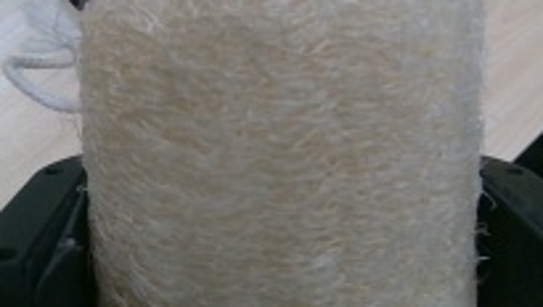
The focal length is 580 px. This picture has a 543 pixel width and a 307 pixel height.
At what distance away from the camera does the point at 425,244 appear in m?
0.07

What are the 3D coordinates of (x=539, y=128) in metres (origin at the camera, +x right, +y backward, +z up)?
(0.161, -0.362, 0.015)

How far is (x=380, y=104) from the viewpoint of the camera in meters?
0.07

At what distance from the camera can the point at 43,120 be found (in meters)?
0.25

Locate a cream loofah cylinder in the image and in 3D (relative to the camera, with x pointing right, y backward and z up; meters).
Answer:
[284,223], at (0.001, -0.067, -0.008)

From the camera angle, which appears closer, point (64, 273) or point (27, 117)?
point (64, 273)

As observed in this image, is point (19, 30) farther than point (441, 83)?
Yes

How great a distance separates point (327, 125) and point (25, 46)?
8.44 inches

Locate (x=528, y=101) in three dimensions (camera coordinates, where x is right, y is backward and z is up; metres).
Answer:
(0.153, -0.358, 0.031)

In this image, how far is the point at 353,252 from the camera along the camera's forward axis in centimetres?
6.8

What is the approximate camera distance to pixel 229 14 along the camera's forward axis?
6.2 centimetres

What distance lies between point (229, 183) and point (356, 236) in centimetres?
1.6

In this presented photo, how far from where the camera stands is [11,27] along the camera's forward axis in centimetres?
24.0

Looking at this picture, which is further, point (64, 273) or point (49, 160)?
point (49, 160)

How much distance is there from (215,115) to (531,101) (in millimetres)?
337

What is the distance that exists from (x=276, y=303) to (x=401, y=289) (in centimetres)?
1.5

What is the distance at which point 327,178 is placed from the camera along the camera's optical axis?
0.07 m

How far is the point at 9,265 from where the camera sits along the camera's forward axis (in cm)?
6.3
